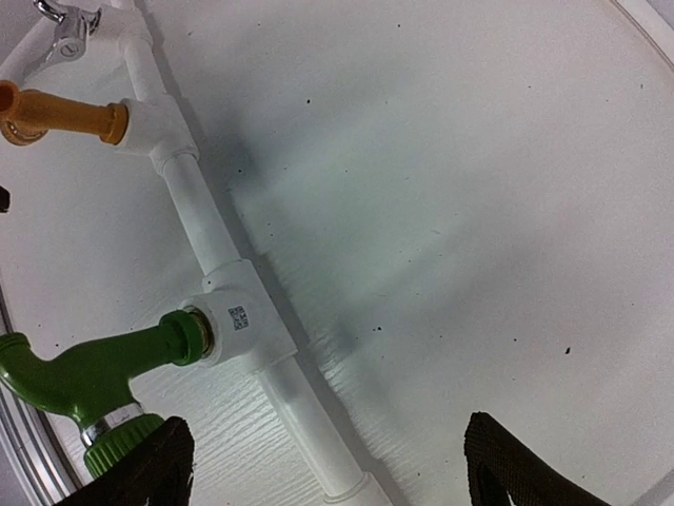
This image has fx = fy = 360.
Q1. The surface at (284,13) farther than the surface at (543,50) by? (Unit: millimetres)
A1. Estimated 45 millimeters.

